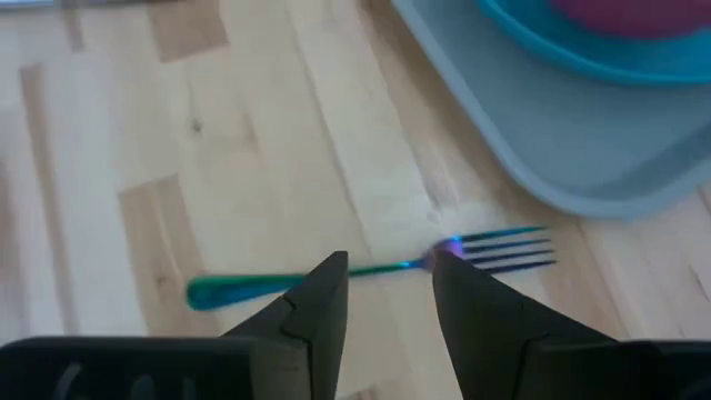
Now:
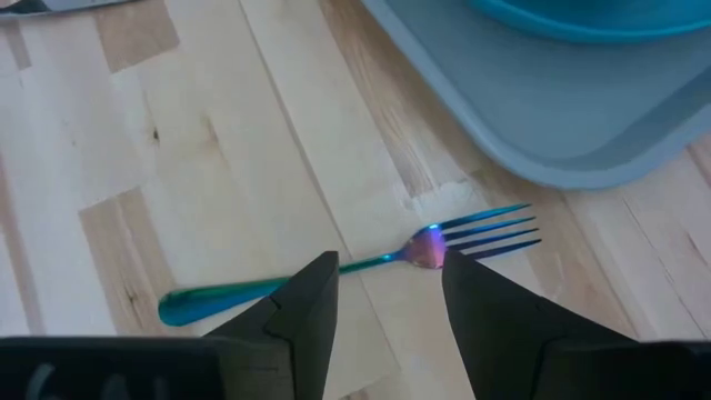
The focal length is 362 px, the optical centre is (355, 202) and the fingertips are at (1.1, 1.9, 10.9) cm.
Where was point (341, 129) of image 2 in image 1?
[373, 138]
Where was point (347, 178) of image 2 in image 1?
[374, 185]
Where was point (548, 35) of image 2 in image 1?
[576, 70]
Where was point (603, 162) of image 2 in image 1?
[618, 195]
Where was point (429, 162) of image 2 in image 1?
[454, 178]
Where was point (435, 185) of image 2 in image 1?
[458, 200]
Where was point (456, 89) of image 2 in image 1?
[485, 111]
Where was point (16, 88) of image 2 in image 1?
[68, 69]
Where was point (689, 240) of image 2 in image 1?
[692, 273]
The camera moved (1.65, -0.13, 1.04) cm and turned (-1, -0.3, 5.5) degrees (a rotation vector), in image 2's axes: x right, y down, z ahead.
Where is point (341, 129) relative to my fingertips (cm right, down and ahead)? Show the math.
Same point in image 1: (373, 138)
Lens distortion: small
Corrected for the turn = (373, 138) rotated by (1, 0.3, -5.5) degrees = (368, 130)
Parallax in x = 368 - 341 = 27 px
Pixels from centre = 368 - 355 = 13 px
Depth = (focal length × move right - pixels from centre × move ahead) / parallax = (362 × 1.65 - 13 × 1.04) / 27 = (597.3 - 13.52) / 27 = 583.78 / 27 = 21.6 cm
Right of the camera = (x - centre x) × depth / focal length = (341 - 355) × 21.6 / 362 = -0.8 cm
Down from the camera = (y - centre y) × depth / focal length = (129 - 202) × 21.6 / 362 = -4.4 cm
From the fingertips = (right, down, depth) - fingertips = (-0.8, -4.4, 21.6) - (1.1, 1.9, 10.9) = (-1.9, -6.3, 10.7) cm
Would the fingertips close on that exact spot? no
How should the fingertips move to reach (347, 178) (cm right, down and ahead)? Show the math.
Same point in image 1: (374, 185)
Lens distortion: small
Corrected for the turn = (374, 185) rotated by (1, 0.3, -5.5) degrees = (374, 177)
Parallax in x = 374 - 347 = 27 px
Pixels from centre = 374 - 355 = 19 px
Depth = (focal length × move right - pixels from centre × move ahead) / parallax = (362 × 1.65 - 19 × 1.04) / 27 = (597.3 - 19.76) / 27 = 577.54 / 27 = 21.4 cm
Right of the camera = (x - centre x) × depth / focal length = (347 - 355) × 21.4 / 362 = -0.5 cm
Down from the camera = (y - centre y) × depth / focal length = (178 - 202) × 21.4 / 362 = -1.4 cm
From the fingertips = (right, down, depth) - fingertips = (-0.5, -1.4, 21.4) - (1.1, 1.9, 10.9) = (-1.6, -3.3, 10.5) cm
Would the fingertips close on that exact spot? no
